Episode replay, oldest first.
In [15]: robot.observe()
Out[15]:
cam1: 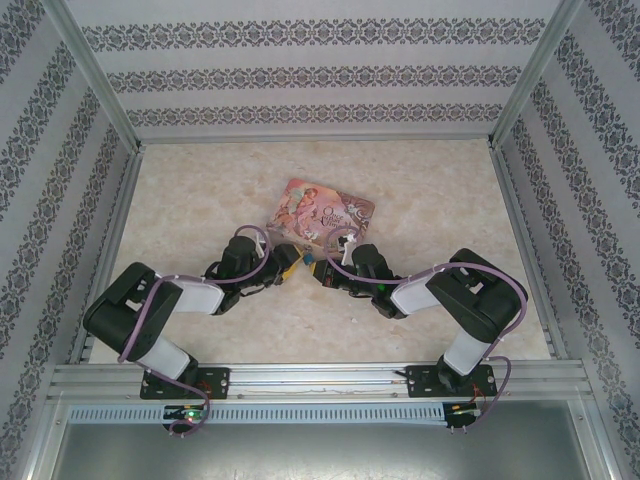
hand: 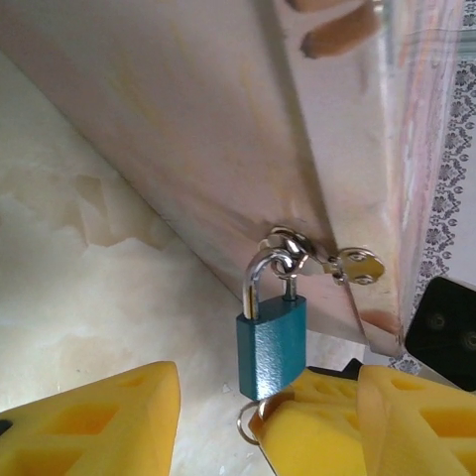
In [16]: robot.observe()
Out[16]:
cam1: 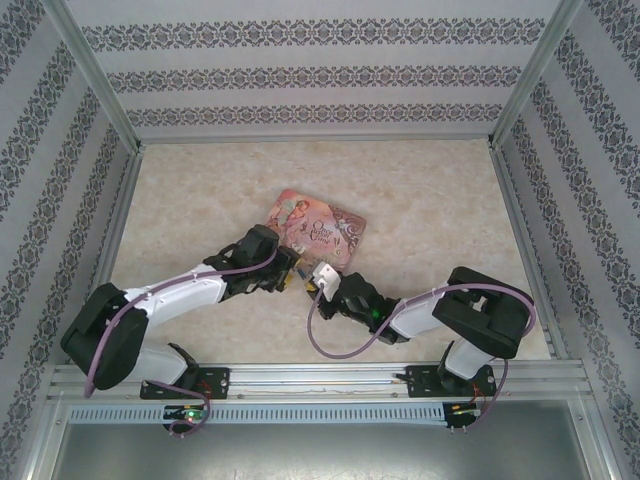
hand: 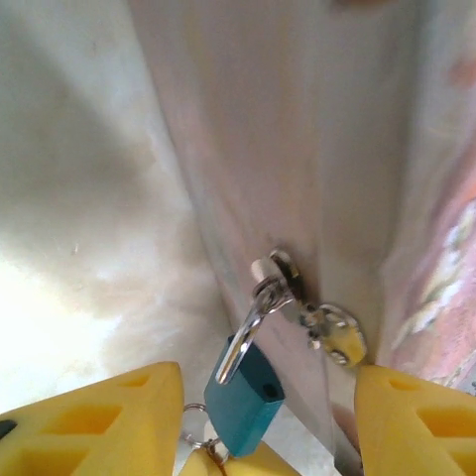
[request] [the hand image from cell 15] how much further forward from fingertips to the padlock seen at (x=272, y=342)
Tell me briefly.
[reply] Something like 1.8 cm.
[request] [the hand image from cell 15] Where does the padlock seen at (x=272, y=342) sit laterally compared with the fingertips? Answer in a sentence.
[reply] It's 0.1 cm right.
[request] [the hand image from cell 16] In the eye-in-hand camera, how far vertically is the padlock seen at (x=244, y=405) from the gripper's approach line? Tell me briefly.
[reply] 1.5 cm down in the tool frame.
